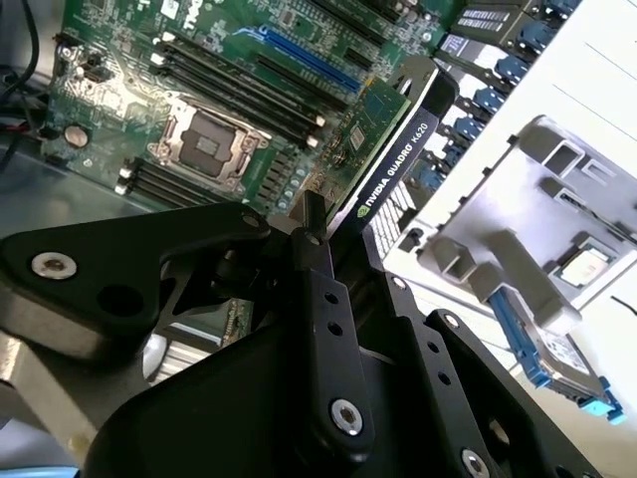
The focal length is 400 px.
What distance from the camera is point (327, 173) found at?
151mm

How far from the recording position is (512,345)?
401mm

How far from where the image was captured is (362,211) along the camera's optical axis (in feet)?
0.437

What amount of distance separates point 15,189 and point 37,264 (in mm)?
353

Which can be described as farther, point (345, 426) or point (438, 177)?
point (438, 177)

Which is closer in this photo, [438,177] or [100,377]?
[100,377]

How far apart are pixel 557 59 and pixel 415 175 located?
10.6 cm

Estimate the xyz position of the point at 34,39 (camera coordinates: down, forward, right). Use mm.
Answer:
(-153, 300, -218)

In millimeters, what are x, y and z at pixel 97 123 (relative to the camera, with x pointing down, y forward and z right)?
(-108, 369, -209)

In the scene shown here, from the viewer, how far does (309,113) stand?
1.187 ft

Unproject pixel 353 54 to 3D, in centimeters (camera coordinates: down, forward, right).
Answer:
(-15.9, 33.8, 3.1)

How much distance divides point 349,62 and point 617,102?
0.888ft

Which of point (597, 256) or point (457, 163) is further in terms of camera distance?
point (597, 256)

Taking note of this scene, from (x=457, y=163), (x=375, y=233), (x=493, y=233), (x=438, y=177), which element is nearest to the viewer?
(x=457, y=163)

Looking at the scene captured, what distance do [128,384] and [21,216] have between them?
1.090 feet

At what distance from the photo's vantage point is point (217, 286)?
0.336 feet

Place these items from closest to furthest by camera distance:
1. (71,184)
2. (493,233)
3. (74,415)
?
(74,415) → (71,184) → (493,233)

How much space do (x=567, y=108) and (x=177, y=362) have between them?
1.899ft

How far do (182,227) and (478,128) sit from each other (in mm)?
210

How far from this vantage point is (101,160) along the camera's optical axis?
1.273 feet

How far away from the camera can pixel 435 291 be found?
50.6 cm

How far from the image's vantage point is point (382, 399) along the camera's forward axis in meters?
0.078

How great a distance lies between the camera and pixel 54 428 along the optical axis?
0.200ft
